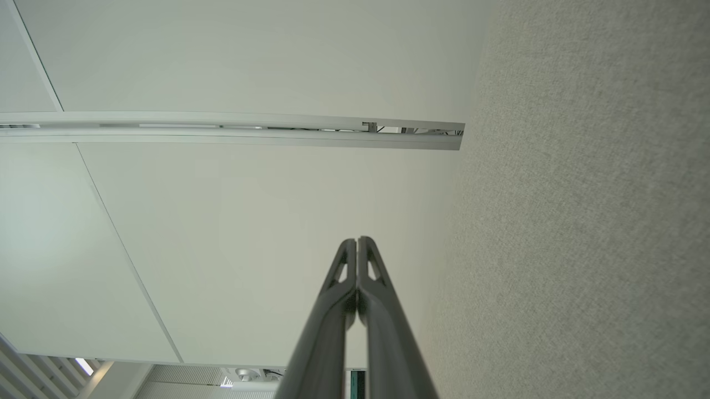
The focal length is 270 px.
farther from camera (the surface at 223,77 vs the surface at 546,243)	surface at 223,77
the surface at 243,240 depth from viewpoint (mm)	815
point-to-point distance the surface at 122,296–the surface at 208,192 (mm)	551
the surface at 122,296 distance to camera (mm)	916
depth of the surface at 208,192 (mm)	741
